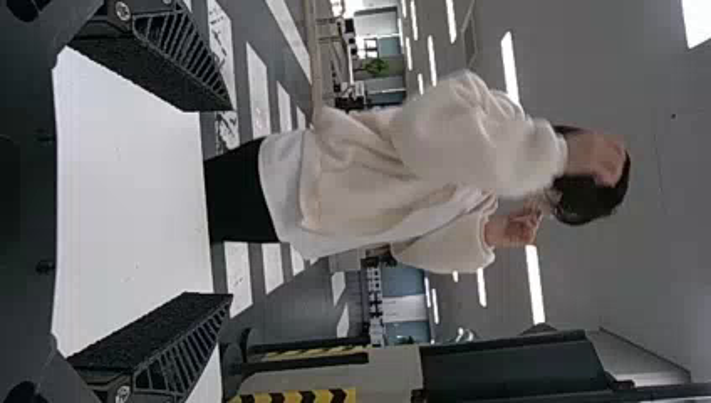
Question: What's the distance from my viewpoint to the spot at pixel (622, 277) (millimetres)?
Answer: 2544mm.

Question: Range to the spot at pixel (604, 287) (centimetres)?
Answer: 276.2cm.

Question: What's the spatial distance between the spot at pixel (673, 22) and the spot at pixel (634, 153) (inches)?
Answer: 29.7in.

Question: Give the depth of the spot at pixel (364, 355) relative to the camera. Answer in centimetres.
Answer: 220.4cm.

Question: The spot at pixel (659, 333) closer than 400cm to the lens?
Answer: Yep.

